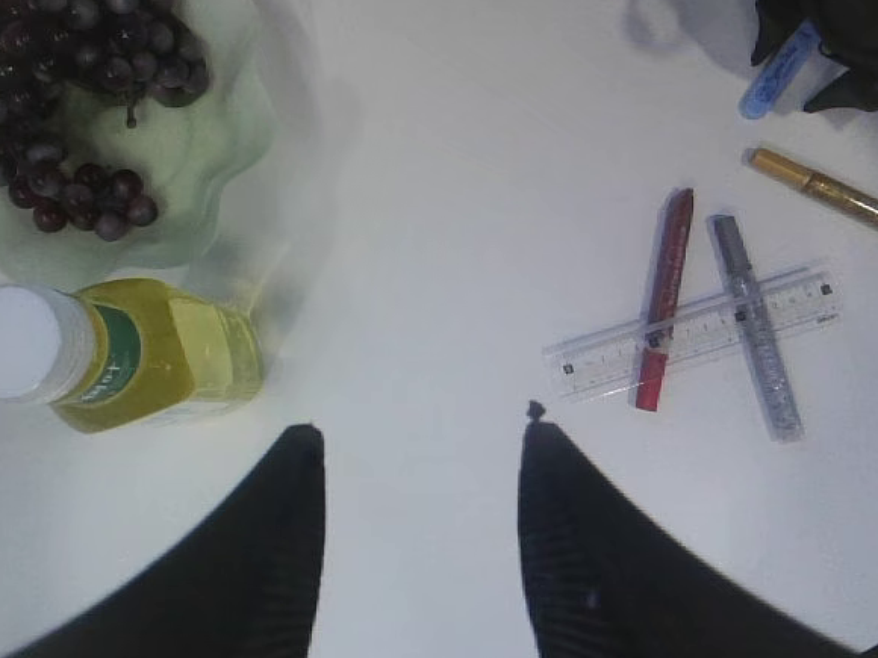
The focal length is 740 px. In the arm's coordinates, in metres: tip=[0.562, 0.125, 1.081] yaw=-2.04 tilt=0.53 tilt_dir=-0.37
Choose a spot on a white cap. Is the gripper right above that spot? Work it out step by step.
White cap: at (21, 341)
Spot straight below the gripper: (444, 423)
Error right in the picture: about -0.136 m
Error up in the picture: about 0.031 m
Picture right, in the arm's axes = (cos(yaw), sin(yaw)) = (cos(-2.04), sin(-2.04)) = (-0.452, -0.892)
Picture up, in the arm's axes = (-sin(yaw), cos(yaw)) = (0.892, -0.452)
Move = error right * picture right + error up * picture up = -0.136 * (-0.452, -0.892) + 0.031 * (0.892, -0.452) = (0.089, 0.107) m
Target = tip + move = (0.562, 0.125) + (0.089, 0.107) = (0.651, 0.232) m
Length of the move = sqrt(0.089^2 + 0.107^2) = 0.139 m
Lined up (within 0.02 m)? 0.139 >= 0.02, so no
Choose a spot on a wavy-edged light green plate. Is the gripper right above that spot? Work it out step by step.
Wavy-edged light green plate: at (189, 148)
Spot straight below the gripper: (444, 423)
Error right in the picture: about -0.160 m
Error up in the picture: about 0.167 m
Picture right, in the arm's axes = (cos(yaw), sin(yaw)) = (cos(-2.04), sin(-2.04)) = (-0.452, -0.892)
Picture up, in the arm's axes = (-sin(yaw), cos(yaw)) = (0.892, -0.452)
Move = error right * picture right + error up * picture up = -0.160 * (-0.452, -0.892) + 0.167 * (0.892, -0.452) = (0.221, 0.067) m
Target = tip + move = (0.562, 0.125) + (0.221, 0.067) = (0.783, 0.192) m
Length of the move = sqrt(0.221^2 + 0.067^2) = 0.231 m
Lined up (within 0.02 m)? 0.231 >= 0.02, so no
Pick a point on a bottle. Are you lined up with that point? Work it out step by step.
Bottle: at (126, 351)
Spot straight below the gripper: (444, 423)
Error right in the picture: about -0.120 m
Error up in the picture: about 0.030 m
Picture right, in the arm's axes = (cos(yaw), sin(yaw)) = (cos(-2.04), sin(-2.04)) = (-0.452, -0.892)
Picture up, in the arm's axes = (-sin(yaw), cos(yaw)) = (0.892, -0.452)
Move = error right * picture right + error up * picture up = -0.120 * (-0.452, -0.892) + 0.030 * (0.892, -0.452) = (0.081, 0.093) m
Target = tip + move = (0.562, 0.125) + (0.081, 0.093) = (0.643, 0.218) m
Length of the move = sqrt(0.081^2 + 0.093^2) = 0.123 m
Lined up (within 0.02 m)? 0.123 >= 0.02, so no
